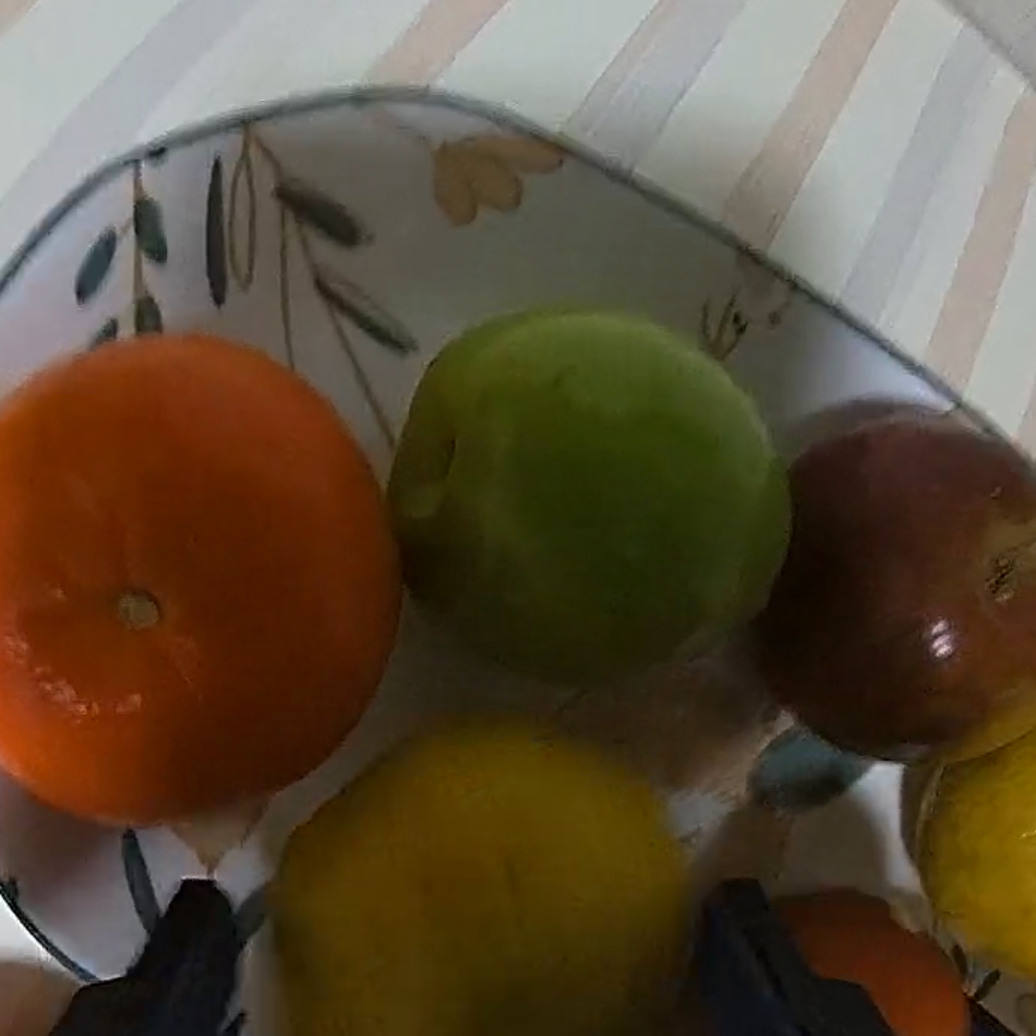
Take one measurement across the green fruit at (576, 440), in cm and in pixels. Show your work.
Real span ≈ 4.9 cm
Edges: (546, 311), (630, 672)
Span in pixels = √((630 − 546)² + (672 − 311)²) = 371 px
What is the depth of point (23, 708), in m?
0.099
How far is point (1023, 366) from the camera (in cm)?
21.0
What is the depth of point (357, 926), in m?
0.107
